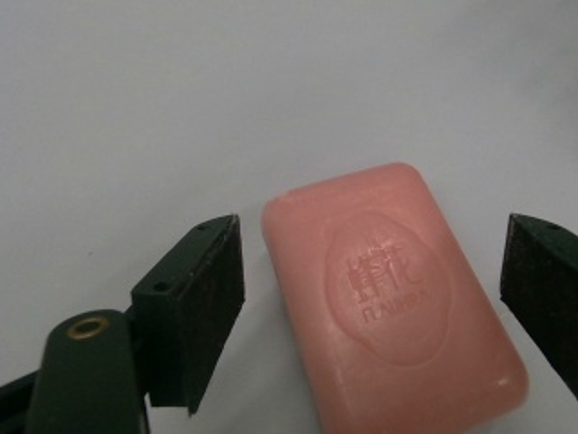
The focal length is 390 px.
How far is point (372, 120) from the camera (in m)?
0.169
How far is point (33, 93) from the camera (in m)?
0.172
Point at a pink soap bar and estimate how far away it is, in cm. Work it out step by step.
Position in the image: (412, 366)
Edge pixels: (297, 336), (476, 280)
Span in pixels = sqrt((476 - 297)^2 + (336 - 280)^2) = 188 px
Real span: about 5.0 cm
Depth = focal length * real span / span in pixels = 390 * 5.0 / 188 = 10.4 cm
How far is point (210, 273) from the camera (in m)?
0.079
